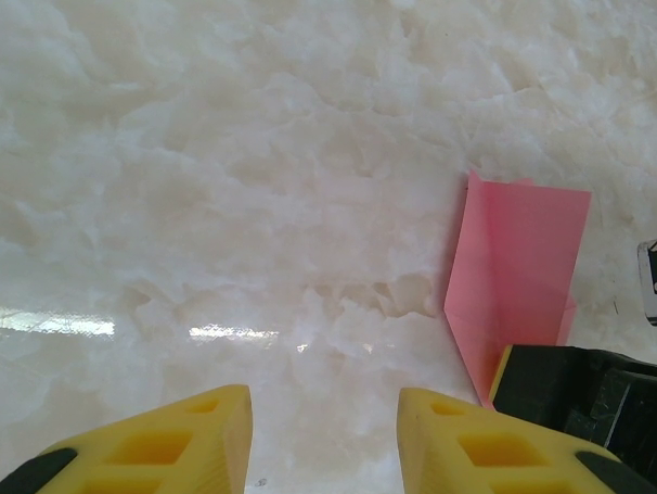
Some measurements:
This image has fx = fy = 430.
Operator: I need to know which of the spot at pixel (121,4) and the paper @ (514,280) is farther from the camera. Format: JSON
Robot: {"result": "paper @ (514,280)"}
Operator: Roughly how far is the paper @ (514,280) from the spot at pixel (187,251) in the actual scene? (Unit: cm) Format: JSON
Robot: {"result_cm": 20.5}
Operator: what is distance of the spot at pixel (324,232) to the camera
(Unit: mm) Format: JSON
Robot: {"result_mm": 244}
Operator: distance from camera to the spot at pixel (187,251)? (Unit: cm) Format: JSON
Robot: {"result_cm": 21.5}
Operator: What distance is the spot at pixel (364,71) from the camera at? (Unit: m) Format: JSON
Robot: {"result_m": 0.271}
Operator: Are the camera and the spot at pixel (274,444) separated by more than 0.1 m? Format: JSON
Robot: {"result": true}
